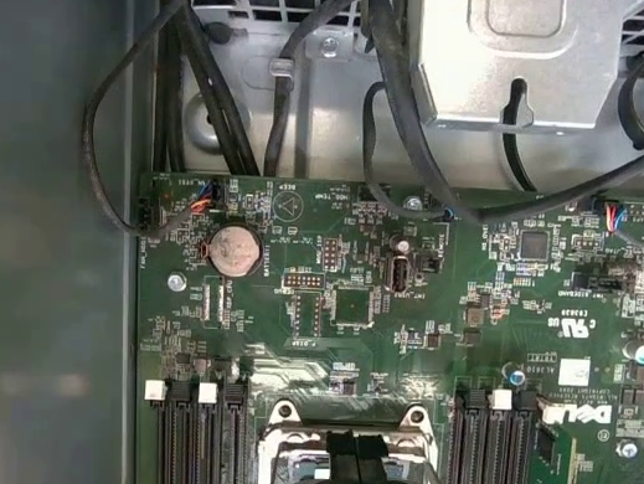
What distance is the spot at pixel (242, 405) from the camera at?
Roughly 19.7 centimetres from the viewpoint.
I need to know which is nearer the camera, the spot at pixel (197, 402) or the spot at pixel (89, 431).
The spot at pixel (89, 431) sits closer.
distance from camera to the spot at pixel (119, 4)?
It's 18.3 centimetres away.
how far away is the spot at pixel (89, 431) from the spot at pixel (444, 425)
The distance is about 14.1 centimetres.
